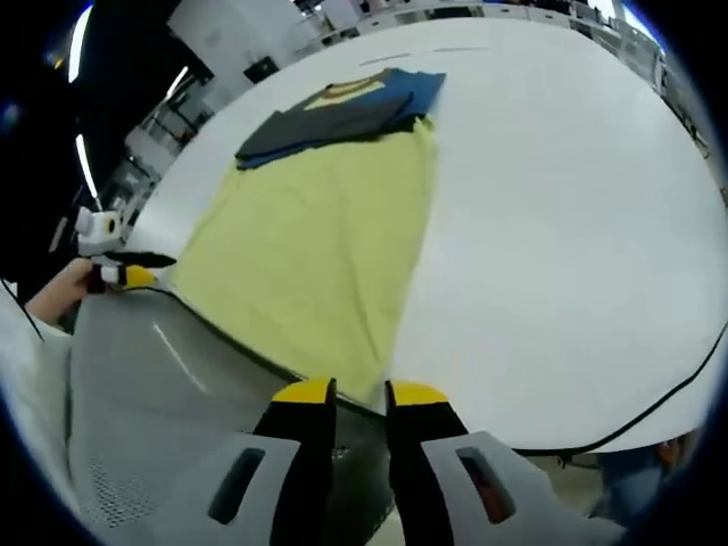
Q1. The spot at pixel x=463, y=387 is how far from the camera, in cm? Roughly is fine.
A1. 11

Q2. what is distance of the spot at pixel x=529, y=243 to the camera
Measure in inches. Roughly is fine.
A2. 5

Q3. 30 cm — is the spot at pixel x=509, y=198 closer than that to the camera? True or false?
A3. true

